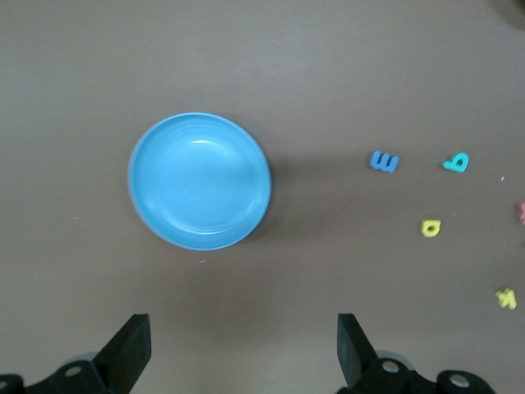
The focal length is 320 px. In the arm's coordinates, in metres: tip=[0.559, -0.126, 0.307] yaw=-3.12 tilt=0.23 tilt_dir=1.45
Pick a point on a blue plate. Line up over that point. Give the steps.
Blue plate: at (199, 178)
Going straight down, the gripper lands at: (264, 180)
Offset right in the picture ≈ -0.094 m
Offset up in the picture ≈ -0.001 m
Picture right, in the arm's axes = (cos(yaw), sin(yaw)) = (cos(-3.12), sin(-3.12)) = (-1.000, -0.022)
Picture up, in the arm's axes = (-sin(yaw), cos(yaw)) = (0.022, -1.000)
Move = offset right * picture right + offset up * picture up = -0.094 * (-1.000, -0.022) + (-0.001) * (0.022, -1.000) = (0.094, 0.003) m
Goal = tip + move = (0.559, -0.126) + (0.094, 0.003) = (0.653, -0.123) m
Length of the move = sqrt(0.094^2 + 0.003^2) = 0.094 m
Lined up before moving (within 0.02 m)? 0.094 >= 0.02, so no
